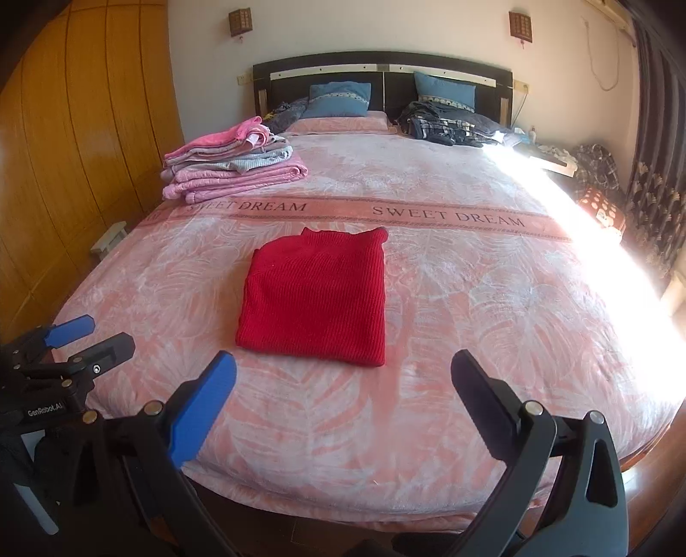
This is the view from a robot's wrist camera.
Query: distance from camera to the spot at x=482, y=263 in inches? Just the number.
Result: 18.5
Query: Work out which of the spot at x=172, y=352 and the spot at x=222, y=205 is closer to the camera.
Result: spot at x=172, y=352
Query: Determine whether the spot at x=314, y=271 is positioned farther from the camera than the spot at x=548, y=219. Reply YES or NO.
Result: NO
